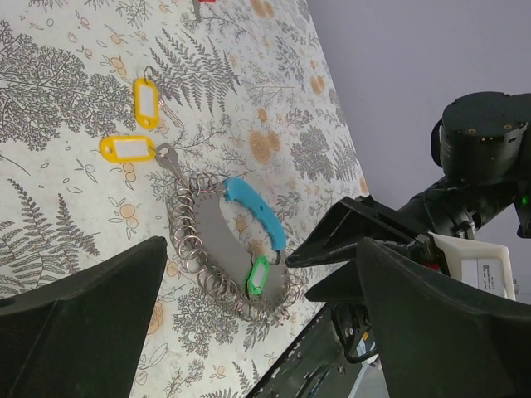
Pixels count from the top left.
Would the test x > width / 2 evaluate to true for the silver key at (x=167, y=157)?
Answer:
no
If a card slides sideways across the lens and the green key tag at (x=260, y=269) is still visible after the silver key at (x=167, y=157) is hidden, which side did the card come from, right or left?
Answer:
left
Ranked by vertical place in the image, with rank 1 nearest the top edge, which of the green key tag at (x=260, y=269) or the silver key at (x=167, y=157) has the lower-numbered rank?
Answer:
the silver key
